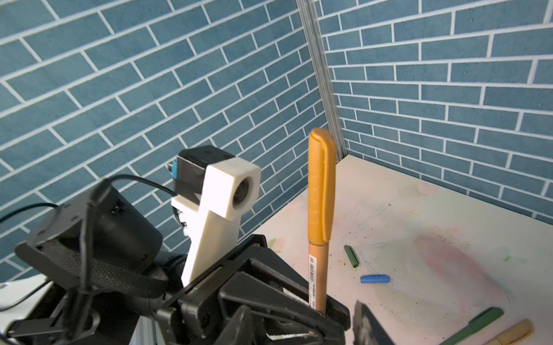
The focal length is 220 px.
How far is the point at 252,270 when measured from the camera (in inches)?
6.55

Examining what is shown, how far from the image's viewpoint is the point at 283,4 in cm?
63.5

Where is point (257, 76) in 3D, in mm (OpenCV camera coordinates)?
(-48, -248, 654)

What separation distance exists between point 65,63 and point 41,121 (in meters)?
0.111

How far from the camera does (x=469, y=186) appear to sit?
0.506 m

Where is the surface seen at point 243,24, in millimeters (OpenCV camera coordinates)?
(-78, -347, 601)

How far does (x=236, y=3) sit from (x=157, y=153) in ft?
1.281

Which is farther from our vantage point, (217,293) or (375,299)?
(375,299)

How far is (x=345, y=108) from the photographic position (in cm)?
75.0

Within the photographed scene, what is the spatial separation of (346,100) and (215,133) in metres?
0.419

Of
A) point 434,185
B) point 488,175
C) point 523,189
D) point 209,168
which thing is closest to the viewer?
point 209,168

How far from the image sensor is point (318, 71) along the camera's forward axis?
73.3 centimetres

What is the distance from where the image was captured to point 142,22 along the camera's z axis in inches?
20.05

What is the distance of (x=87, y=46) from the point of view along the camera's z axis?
0.480m

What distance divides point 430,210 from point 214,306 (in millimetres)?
570

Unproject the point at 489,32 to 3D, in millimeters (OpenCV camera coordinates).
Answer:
(354, -218, 355)

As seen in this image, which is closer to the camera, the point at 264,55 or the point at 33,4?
the point at 33,4

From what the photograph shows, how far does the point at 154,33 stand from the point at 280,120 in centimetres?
35.9

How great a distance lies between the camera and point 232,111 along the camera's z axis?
0.645 m

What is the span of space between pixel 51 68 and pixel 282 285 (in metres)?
0.571

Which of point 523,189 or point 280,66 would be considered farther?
point 280,66

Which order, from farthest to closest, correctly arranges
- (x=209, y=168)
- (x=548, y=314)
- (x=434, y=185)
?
(x=434, y=185) > (x=548, y=314) > (x=209, y=168)

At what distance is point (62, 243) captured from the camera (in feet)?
0.487
